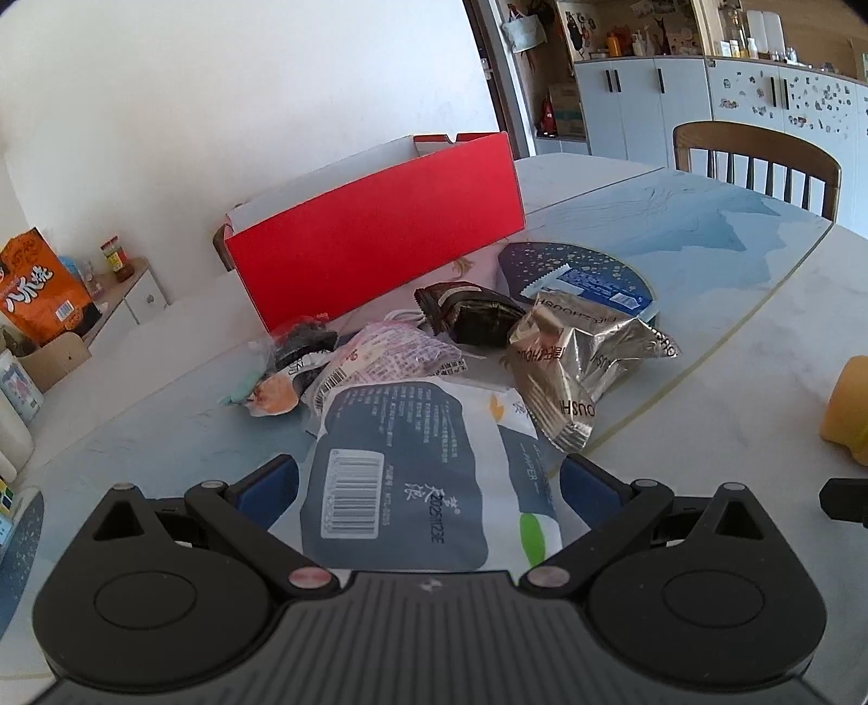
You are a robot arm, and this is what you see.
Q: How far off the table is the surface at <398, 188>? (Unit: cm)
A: 8.9 cm.
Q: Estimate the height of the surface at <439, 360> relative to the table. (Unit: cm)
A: 3.5 cm.
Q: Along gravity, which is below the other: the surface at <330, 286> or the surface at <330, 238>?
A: The surface at <330, 286>.
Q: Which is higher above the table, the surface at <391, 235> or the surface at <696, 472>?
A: The surface at <391, 235>.
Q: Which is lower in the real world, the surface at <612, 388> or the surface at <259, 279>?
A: The surface at <612, 388>.
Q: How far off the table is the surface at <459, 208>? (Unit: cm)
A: 4.9 cm.
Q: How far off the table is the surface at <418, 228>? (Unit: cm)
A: 4.6 cm.
